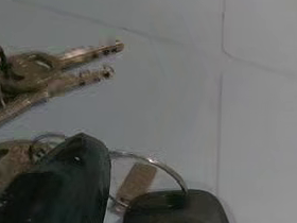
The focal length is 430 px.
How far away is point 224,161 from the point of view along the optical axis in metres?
0.150

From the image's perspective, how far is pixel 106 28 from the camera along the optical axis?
0.197 m

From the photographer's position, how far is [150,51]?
7.45 inches

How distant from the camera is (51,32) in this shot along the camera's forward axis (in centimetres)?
19.1

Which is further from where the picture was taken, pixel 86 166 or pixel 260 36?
pixel 260 36

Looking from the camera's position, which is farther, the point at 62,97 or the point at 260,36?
the point at 260,36

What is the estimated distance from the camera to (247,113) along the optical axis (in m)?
0.168

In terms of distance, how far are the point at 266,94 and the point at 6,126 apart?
3.92 inches

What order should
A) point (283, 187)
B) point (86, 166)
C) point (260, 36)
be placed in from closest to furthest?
1. point (86, 166)
2. point (283, 187)
3. point (260, 36)

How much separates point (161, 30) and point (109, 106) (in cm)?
5.5

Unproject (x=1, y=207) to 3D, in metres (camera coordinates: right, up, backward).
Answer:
(-0.023, -0.015, -0.072)

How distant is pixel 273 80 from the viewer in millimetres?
184

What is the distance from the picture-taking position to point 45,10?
202 millimetres

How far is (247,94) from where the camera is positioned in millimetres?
176

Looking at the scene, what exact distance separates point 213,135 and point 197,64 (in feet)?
0.132

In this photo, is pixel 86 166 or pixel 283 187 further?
pixel 283 187

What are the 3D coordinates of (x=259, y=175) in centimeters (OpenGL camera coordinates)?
(3.9, -2.3, -14.7)

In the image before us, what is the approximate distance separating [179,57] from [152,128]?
0.043m

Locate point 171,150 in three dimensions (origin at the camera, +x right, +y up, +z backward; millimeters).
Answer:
(8, -14, -152)

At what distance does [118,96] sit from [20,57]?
39 millimetres

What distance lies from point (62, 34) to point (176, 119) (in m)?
0.065

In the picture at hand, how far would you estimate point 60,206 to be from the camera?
0.074 m

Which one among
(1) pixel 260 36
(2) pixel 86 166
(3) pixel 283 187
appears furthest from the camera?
(1) pixel 260 36
